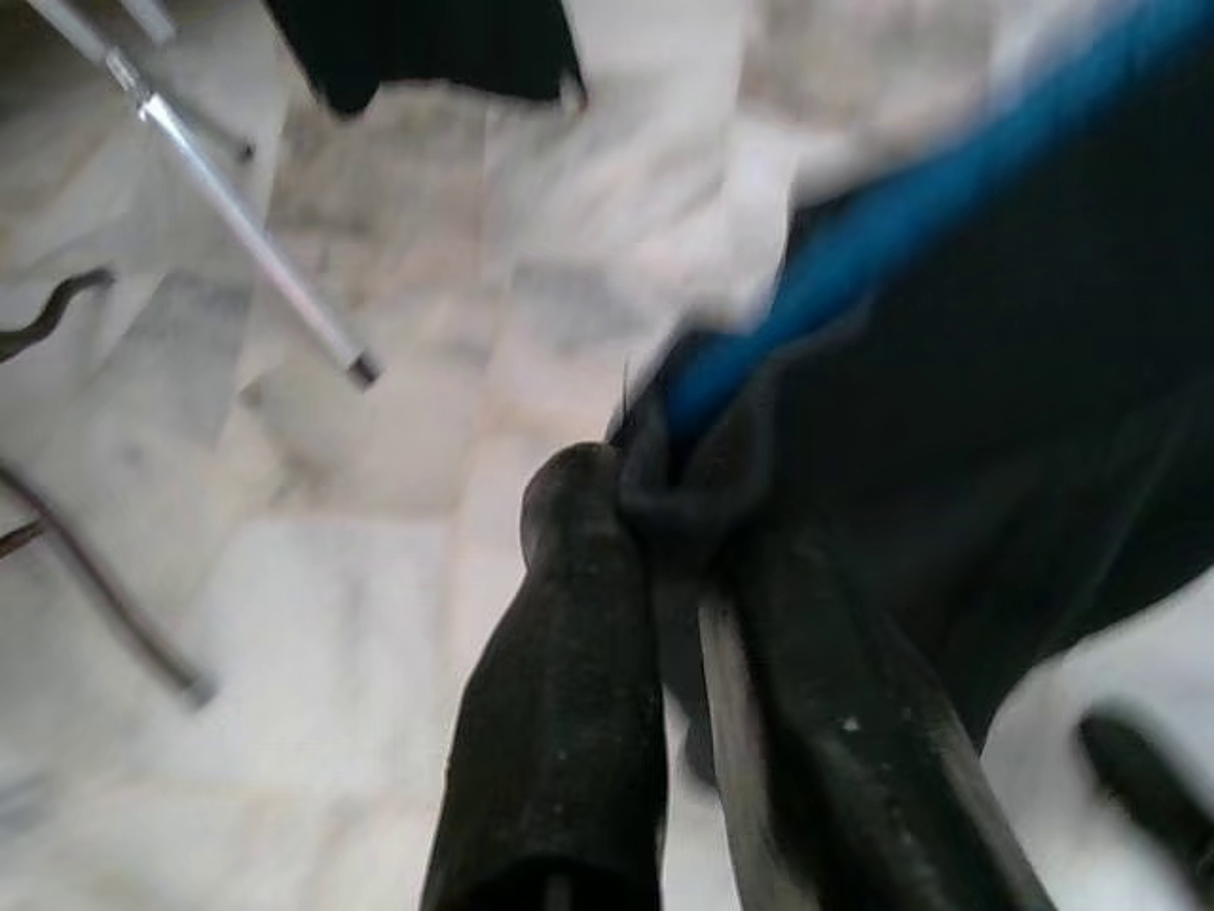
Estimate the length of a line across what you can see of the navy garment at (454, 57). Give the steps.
Real span ≈ 30.6 cm
Opposite edges: (298, 57), (577, 57)
Apparent span = 577 - 298 = 279 px
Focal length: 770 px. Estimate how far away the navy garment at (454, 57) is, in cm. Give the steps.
Depth = focal length * real span / apparent span = 770 * 30.6 / 279 = 84.5 cm
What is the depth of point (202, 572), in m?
0.857
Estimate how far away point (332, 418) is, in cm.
90.5
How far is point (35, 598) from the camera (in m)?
0.873
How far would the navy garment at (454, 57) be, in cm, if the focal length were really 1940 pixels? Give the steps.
Depth = focal length * real span / apparent span = 1940 * 30.6 / 279 = 212.8 cm
